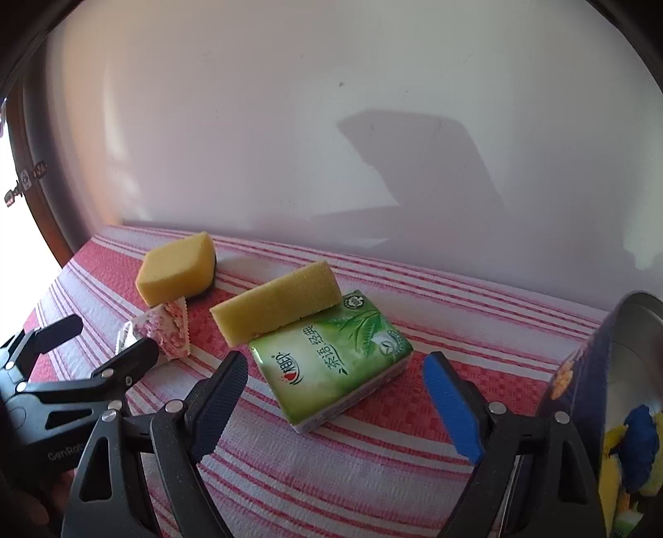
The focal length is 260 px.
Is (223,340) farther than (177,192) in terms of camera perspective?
No

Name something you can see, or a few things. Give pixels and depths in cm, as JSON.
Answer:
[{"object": "striped cloth", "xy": [372, 476], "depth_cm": 10.1}, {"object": "green tissue pack", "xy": [331, 363], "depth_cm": 11.9}]

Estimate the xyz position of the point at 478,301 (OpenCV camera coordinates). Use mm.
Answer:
(118, 14, 177)

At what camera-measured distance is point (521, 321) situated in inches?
6.27

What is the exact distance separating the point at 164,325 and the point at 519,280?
0.29m

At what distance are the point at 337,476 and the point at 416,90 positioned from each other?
22.9 centimetres

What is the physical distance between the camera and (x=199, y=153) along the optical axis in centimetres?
21.0

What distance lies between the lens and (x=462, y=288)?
7.41 inches

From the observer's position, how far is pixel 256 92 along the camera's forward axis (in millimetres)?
154

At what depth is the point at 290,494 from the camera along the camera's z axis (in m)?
0.10

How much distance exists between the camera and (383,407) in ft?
0.42

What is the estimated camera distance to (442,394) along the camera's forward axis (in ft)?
0.29

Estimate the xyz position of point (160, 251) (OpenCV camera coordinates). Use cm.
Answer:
(-14.9, -2.8, 19.0)

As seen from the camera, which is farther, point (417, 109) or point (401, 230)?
point (401, 230)

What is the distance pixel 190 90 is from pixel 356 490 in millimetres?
325

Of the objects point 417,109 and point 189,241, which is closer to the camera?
point 417,109

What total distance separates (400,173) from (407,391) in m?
0.15

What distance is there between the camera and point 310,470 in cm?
10.5
